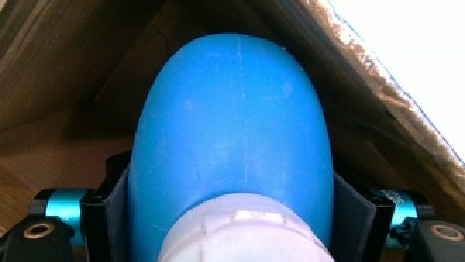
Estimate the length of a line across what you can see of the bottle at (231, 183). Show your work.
True span ~ 5.8 cm
Edge pixels: (128, 183), (331, 183)
Apparent span = 331 - 128 = 203 px
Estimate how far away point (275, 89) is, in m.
0.084
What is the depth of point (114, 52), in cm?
19.7
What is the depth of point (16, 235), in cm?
6.7
